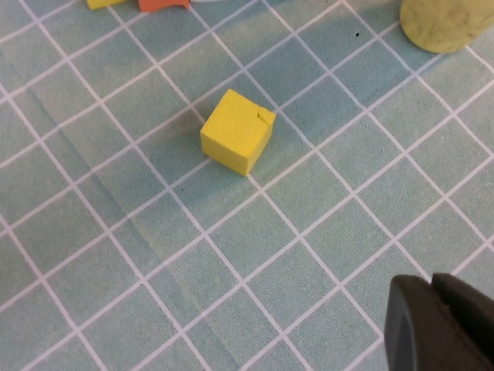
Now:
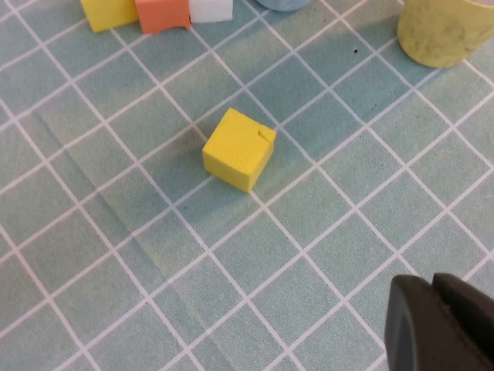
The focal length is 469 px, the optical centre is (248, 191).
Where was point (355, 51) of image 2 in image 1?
[357, 34]
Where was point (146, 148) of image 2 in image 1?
[142, 129]
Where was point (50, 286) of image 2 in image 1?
[43, 266]
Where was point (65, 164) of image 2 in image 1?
[60, 143]
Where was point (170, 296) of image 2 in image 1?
[166, 278]
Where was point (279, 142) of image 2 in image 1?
[278, 125]
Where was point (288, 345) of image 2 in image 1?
[283, 328]
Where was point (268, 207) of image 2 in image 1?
[266, 191]
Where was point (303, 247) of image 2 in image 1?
[300, 232]
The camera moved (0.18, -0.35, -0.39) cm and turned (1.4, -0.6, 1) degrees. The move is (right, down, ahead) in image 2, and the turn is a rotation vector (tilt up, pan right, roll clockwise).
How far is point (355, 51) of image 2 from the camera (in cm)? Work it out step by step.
In image 1: (357, 34)
Lens distortion: small
Corrected for the turn = (357, 34) rotated by (-1.4, 0.6, -1) degrees = (359, 44)
Disparity in y = 44 − 51 = -7 px, too small to triangulate
Depth ≈ 37.7 cm
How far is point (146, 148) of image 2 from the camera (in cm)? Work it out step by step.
In image 1: (142, 129)
Lens distortion: small
Corrected for the turn = (142, 129) rotated by (-1.4, 0.6, -1) degrees = (146, 143)
Disparity in y = 143 − 148 = -5 px, too small to triangulate
Depth ≈ 34.4 cm
